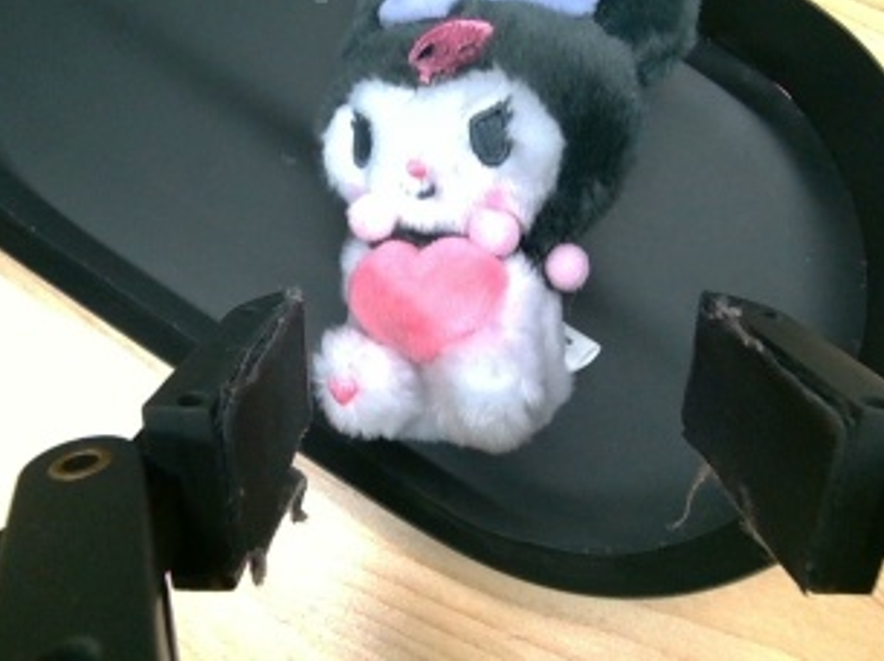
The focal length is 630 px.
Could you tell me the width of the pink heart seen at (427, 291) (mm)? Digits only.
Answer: 29
